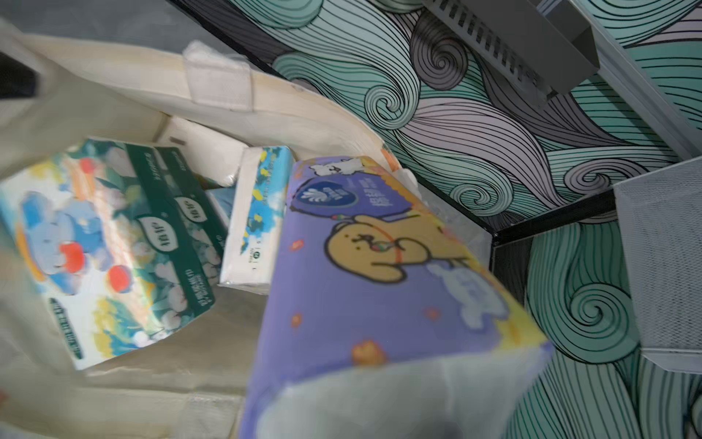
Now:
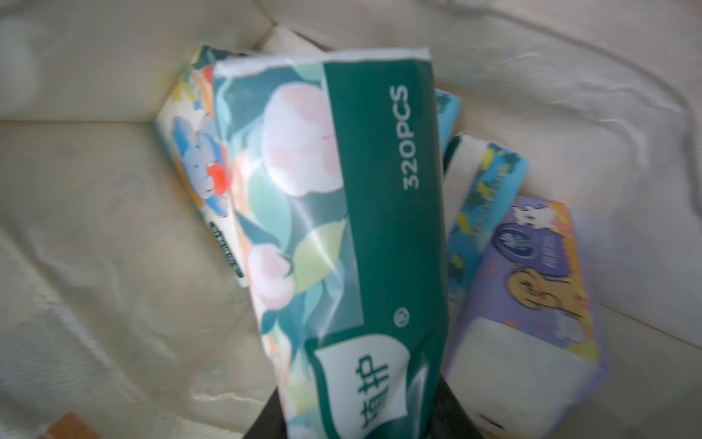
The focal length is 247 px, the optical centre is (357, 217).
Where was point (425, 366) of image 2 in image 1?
moved
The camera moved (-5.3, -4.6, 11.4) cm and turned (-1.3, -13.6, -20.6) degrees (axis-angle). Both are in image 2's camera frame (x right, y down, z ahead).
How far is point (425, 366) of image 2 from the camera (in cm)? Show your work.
Same point in image 1: it moved, so can't triangulate
Depth ≈ 6.8 cm
